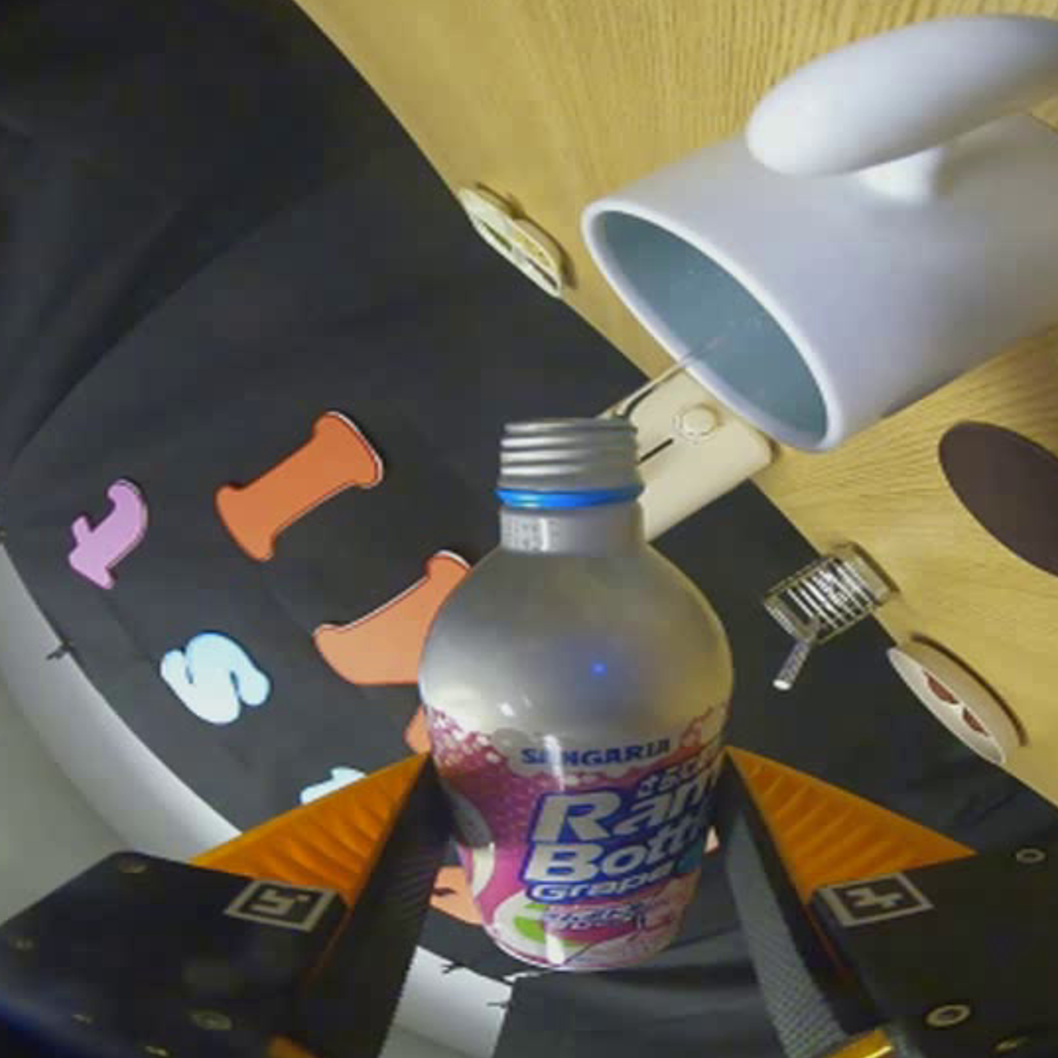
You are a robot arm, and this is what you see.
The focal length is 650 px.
Can I get the width of the bottle at (574, 651)?
Answer: 6 cm
Need the closer of the dark round coaster at (1011, 483) and the bottle at (574, 651) to the camera.
Answer: the bottle
